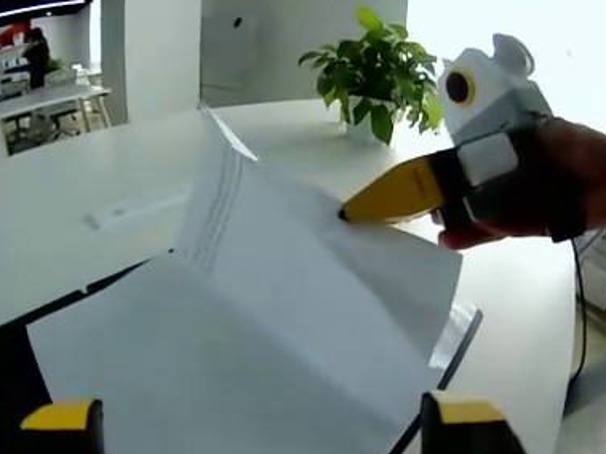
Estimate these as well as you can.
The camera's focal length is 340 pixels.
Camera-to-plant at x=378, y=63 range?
From the look of it, the plant at x=378, y=63 is 769 mm from the camera.
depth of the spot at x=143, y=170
Seen from the camera, the spot at x=143, y=170 lies at a depth of 584 mm.
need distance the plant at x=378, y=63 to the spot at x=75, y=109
A straight line from the plant at x=378, y=63 to the spot at x=75, y=109 would be 3658 mm long.
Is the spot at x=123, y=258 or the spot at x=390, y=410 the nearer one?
For the spot at x=123, y=258 versus the spot at x=390, y=410, closer to the camera is the spot at x=390, y=410.
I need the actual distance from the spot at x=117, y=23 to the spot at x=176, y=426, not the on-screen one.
The segment joining the spot at x=117, y=23 and the spot at x=176, y=426 has a length of 2918 mm.
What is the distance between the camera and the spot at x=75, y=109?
From the viewpoint of this photo, the spot at x=75, y=109 is 3021 mm away.
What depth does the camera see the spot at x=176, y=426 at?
Relative to the camera, the spot at x=176, y=426 sits at a depth of 190 mm.
